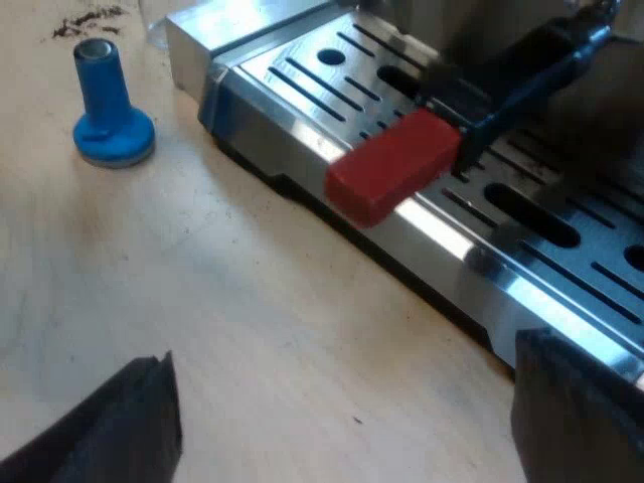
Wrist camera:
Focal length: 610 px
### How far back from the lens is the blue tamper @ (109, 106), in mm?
380 mm

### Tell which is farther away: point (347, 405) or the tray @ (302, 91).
the tray @ (302, 91)

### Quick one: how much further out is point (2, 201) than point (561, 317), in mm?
86 mm

